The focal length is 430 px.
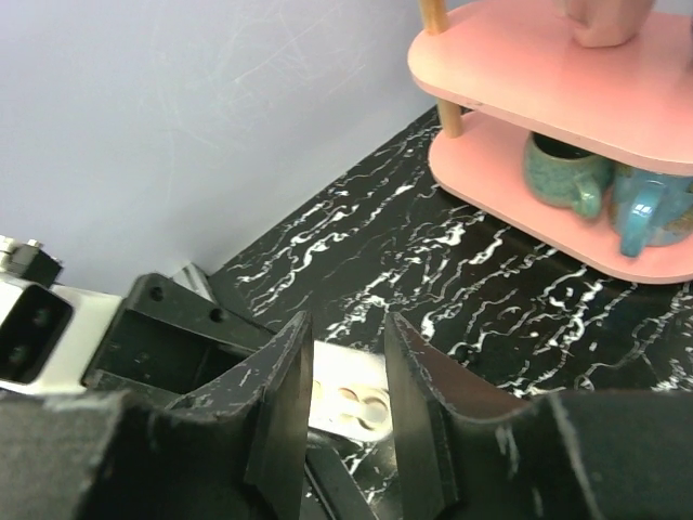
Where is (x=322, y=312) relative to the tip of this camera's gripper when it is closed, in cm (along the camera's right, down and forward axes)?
(-3.8, 4.7, 43.9)

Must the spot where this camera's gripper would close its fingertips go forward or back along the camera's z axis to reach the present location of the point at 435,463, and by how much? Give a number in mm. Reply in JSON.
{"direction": "back", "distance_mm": 88}

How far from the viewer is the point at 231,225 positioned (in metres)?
0.723

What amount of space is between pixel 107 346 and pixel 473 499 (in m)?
0.207

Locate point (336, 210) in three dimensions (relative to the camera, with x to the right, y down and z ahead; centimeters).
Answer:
(-2.3, -8.7, 68.6)

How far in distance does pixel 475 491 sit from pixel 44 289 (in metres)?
0.206

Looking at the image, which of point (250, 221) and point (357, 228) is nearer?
point (357, 228)

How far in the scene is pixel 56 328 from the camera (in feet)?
0.671

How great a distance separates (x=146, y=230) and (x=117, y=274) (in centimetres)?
9.0

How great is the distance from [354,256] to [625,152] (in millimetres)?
364

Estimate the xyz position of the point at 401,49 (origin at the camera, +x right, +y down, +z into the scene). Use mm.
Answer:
(83, -354, 694)

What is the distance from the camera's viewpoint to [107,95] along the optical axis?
1.700ft

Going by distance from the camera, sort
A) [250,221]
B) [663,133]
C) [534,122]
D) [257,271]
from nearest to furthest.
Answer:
[663,133] < [534,122] < [257,271] < [250,221]

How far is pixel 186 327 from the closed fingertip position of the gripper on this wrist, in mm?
108

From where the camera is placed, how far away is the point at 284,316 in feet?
1.982

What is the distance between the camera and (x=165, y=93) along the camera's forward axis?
0.550m

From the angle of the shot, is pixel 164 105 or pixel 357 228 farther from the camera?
pixel 357 228

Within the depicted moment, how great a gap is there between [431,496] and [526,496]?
1.38 inches

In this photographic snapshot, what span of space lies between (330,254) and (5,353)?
47.9cm

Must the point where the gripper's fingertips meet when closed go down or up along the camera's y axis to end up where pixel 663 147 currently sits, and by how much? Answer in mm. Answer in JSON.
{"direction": "up", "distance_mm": 112}

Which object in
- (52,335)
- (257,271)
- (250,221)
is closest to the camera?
(52,335)

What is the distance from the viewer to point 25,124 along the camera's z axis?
0.492 meters

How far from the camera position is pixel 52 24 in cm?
45.4

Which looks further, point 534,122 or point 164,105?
point 164,105

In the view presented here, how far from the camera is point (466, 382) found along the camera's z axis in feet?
0.277

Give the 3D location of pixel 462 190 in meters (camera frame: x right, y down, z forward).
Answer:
(0.156, -0.103, 0.589)

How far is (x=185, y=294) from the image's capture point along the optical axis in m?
0.223
